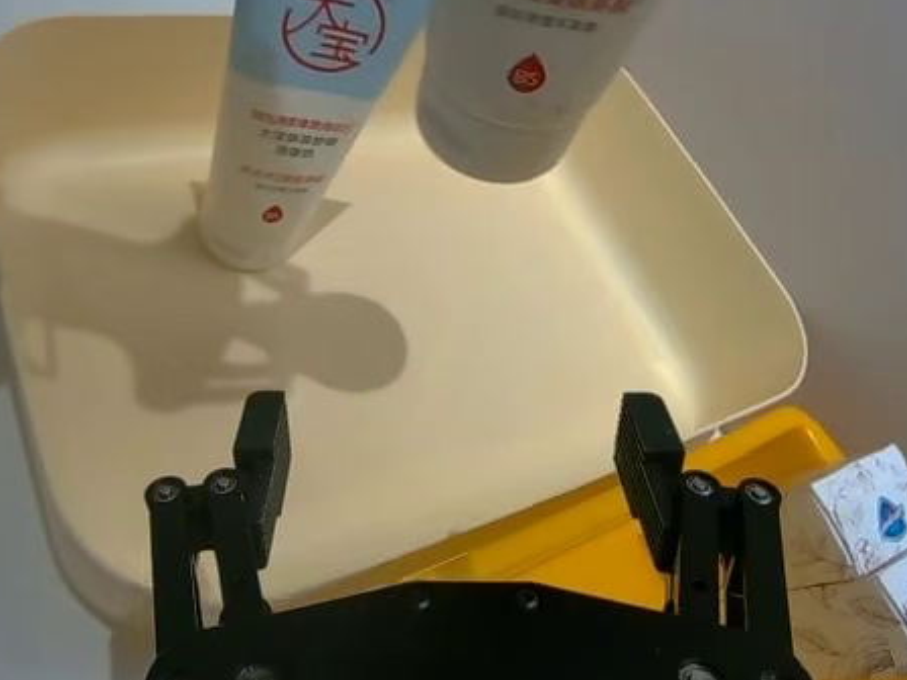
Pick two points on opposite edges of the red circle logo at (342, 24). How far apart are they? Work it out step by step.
Real size ≈ 3.8 cm
Opposite edges: (282, 24), (385, 24)
Apparent size = 385 - 282 = 103 px
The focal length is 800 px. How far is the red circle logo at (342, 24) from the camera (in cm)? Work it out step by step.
Depth = focal length × real size / apparent size = 800 × 3.8 / 103 = 29.5 cm
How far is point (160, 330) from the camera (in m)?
0.352
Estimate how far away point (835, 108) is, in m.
0.370
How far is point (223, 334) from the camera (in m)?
0.361
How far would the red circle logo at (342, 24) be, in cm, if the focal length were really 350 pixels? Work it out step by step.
Depth = focal length × real size / apparent size = 350 × 3.8 / 103 = 12.9 cm
